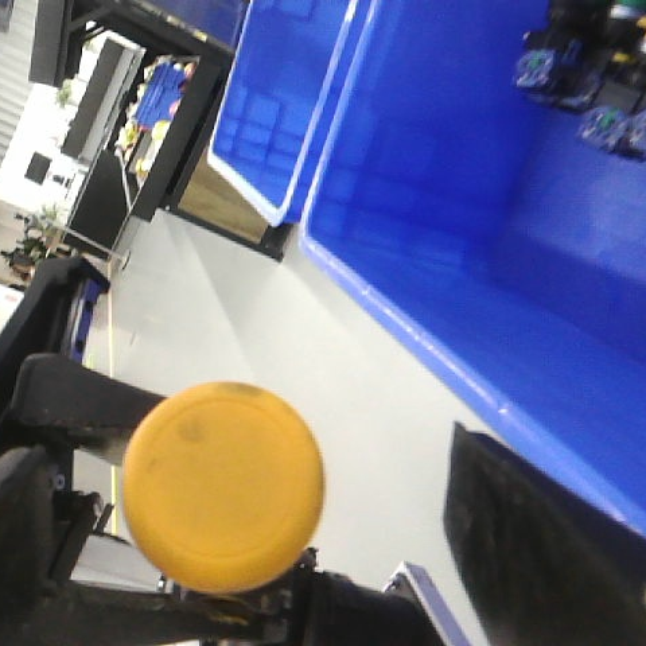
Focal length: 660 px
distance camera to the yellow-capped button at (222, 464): 123mm
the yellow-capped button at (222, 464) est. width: 37mm
